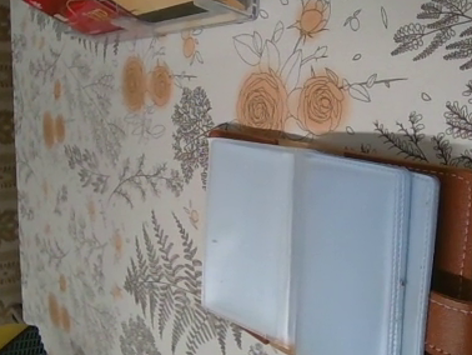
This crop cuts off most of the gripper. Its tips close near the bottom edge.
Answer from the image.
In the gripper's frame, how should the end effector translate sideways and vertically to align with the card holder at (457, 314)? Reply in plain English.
You'd move 0.057 m right and 0.040 m down.
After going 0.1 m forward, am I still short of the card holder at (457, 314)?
No
